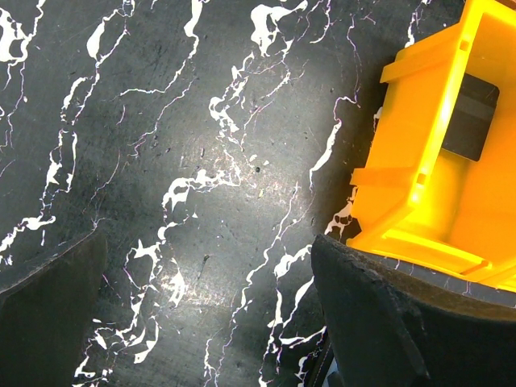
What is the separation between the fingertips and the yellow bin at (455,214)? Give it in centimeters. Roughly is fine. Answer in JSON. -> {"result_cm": 27}
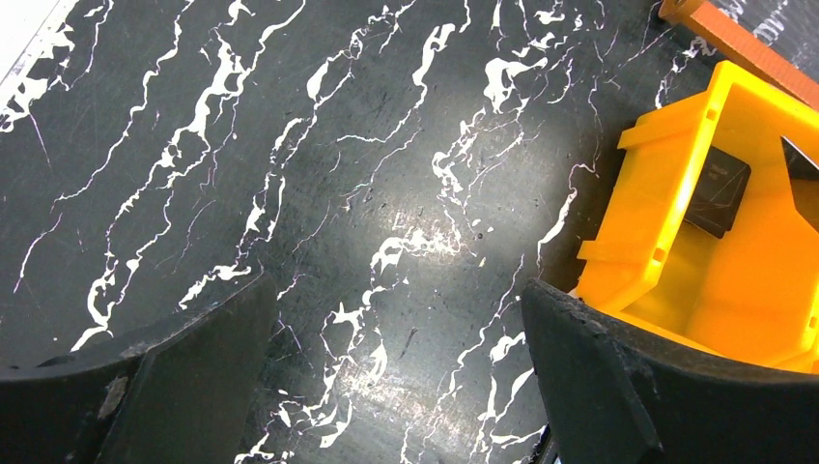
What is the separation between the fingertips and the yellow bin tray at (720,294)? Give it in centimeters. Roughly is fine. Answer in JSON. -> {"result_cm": 28}
